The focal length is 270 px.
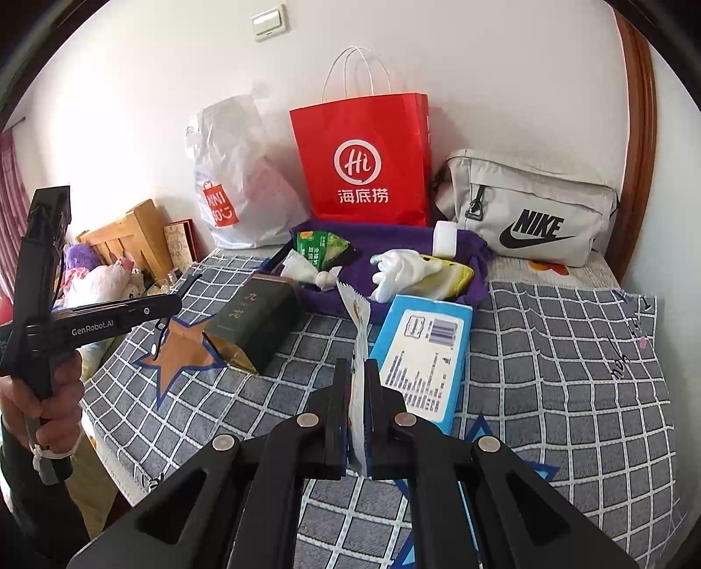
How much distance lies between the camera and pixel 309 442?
0.226 feet

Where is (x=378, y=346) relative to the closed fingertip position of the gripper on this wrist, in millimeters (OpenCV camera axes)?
(20, 10, 125)

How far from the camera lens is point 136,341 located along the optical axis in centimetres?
37.0

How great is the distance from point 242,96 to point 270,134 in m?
0.182

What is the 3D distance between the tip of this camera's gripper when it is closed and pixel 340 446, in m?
0.063

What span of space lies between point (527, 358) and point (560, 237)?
25.0 centimetres

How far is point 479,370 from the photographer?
272 mm

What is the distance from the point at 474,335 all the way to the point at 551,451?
0.565 feet

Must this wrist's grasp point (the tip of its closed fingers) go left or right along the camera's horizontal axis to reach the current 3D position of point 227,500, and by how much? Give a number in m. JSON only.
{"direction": "left", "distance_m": 0.031}

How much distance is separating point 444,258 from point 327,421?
1.110ft

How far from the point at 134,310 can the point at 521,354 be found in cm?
37.8

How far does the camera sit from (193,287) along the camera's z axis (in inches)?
18.99

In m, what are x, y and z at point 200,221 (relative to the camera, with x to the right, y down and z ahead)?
(-0.538, -0.265, 0.792)

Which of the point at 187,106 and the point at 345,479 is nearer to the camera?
the point at 345,479

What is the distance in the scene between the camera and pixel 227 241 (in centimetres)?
55.6

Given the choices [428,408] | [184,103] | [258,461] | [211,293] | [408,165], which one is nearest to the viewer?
[258,461]

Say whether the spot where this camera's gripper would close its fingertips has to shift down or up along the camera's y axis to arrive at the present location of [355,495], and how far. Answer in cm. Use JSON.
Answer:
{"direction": "down", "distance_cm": 13.9}

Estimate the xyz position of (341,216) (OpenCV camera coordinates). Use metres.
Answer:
(-0.029, -0.161, 0.516)

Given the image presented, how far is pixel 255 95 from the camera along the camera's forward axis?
47.0 cm

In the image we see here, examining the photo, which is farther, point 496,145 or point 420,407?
point 496,145

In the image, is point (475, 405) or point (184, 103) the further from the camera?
point (184, 103)

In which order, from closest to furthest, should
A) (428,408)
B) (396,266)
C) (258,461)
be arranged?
(258,461)
(428,408)
(396,266)

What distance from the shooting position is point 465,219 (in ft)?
1.403

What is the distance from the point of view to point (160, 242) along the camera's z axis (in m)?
0.817

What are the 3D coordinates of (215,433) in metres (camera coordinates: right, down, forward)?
(-0.159, 0.154, 0.248)

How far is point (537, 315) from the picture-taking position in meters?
0.317

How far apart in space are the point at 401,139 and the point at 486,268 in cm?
24.6
